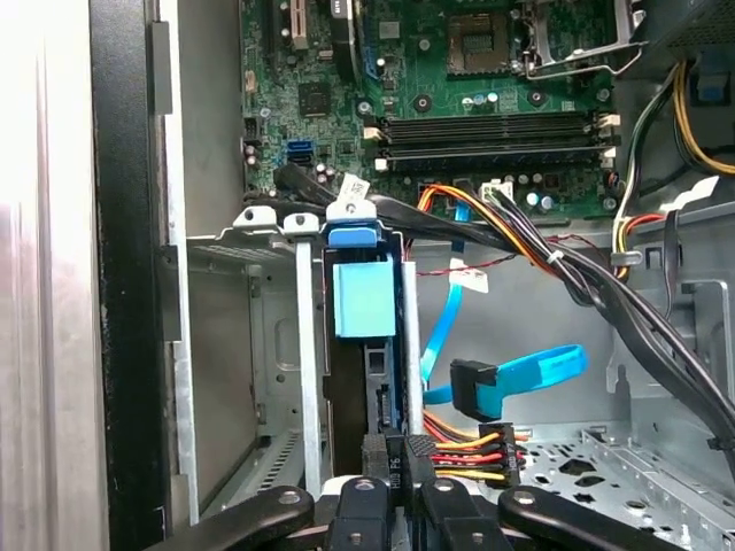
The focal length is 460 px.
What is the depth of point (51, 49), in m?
0.330
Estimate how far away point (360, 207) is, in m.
0.159
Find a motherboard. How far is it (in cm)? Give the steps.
Position in the image: (404, 94)
Opposite edges: (242, 111), (614, 111)
Span in pixels = 614 - 242 = 372 px
Physical span ~ 24.2 cm
Depth = focal length * physical span / span in pixels = 460 * 24.2 / 372 = 29.9 cm
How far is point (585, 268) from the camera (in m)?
0.238
